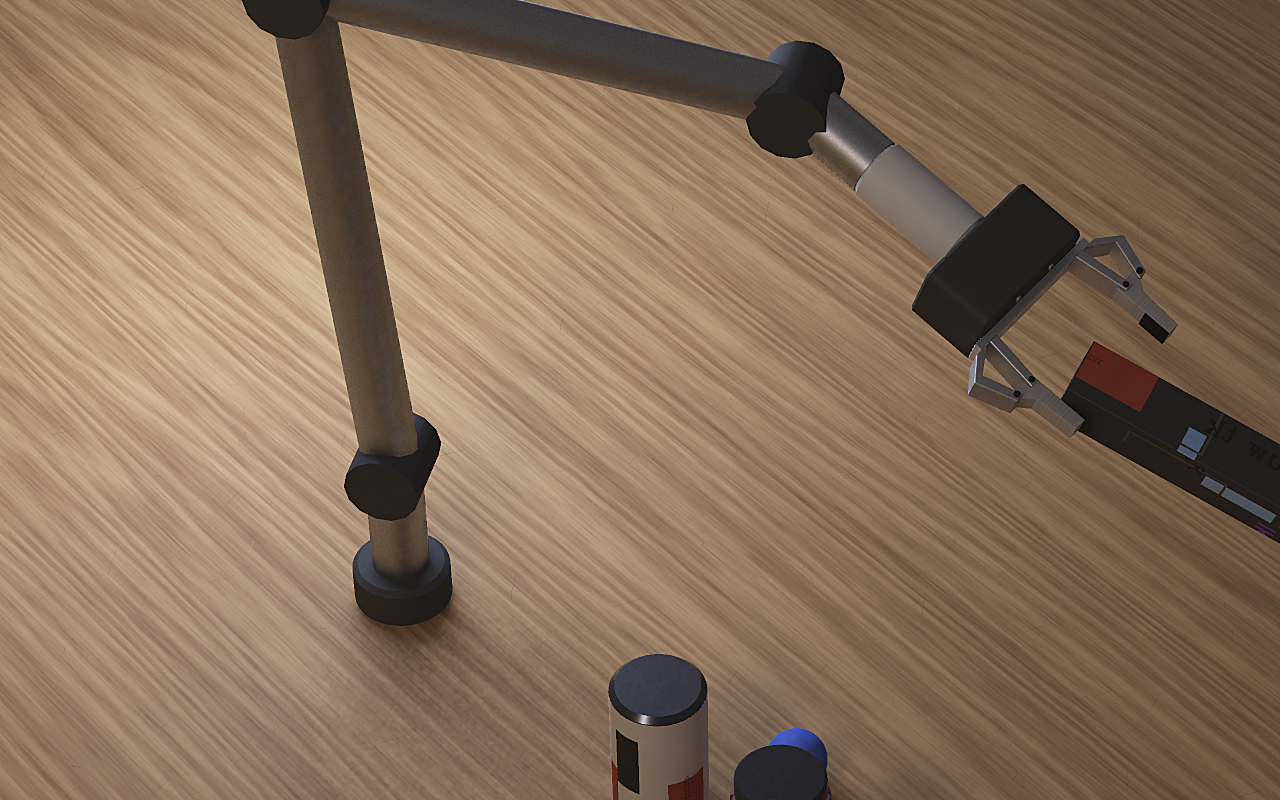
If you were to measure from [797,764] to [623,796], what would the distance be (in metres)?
0.176

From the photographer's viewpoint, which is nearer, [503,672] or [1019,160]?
[503,672]

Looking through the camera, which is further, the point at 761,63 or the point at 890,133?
the point at 890,133

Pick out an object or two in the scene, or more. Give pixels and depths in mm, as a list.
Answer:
- can (659,730): 2622 mm

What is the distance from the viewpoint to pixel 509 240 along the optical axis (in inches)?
125.32

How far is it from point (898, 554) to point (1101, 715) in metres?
0.213

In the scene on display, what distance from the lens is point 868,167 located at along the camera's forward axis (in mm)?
2599

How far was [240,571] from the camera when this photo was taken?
2906mm

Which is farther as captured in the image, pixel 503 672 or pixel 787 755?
pixel 503 672

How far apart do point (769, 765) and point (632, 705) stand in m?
0.122

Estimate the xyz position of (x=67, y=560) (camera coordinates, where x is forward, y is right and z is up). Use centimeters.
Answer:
(291.8, -42.1, -11.8)

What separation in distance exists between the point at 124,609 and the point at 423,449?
0.876ft

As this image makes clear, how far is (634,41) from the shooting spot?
8.459 ft

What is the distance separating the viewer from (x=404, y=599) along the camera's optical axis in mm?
2837

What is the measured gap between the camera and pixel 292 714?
279.7cm

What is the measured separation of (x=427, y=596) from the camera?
2.843 m

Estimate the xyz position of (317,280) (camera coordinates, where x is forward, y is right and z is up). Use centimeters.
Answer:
(315.1, -25.6, 9.5)

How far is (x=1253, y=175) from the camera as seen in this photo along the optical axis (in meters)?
3.224
